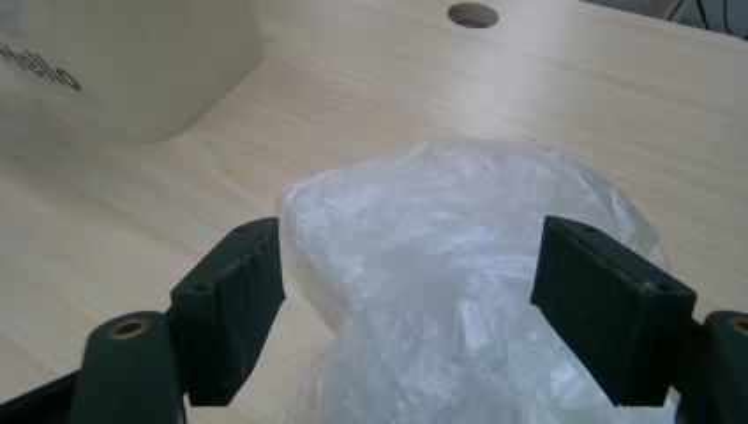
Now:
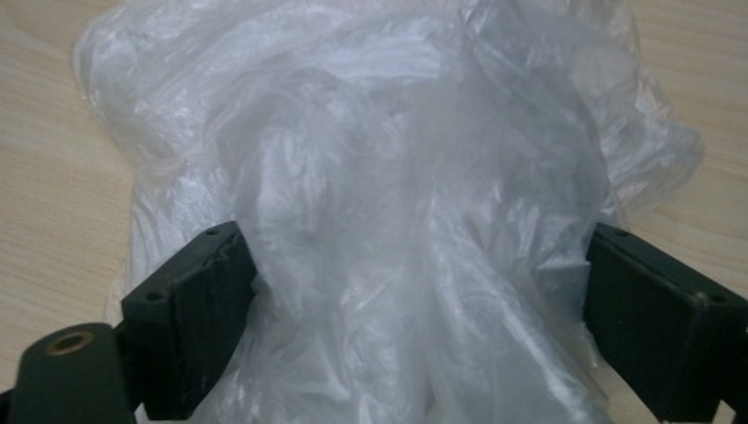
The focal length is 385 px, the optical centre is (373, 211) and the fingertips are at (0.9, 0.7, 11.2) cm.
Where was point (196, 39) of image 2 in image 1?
[372, 220]
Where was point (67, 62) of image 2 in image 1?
[273, 212]
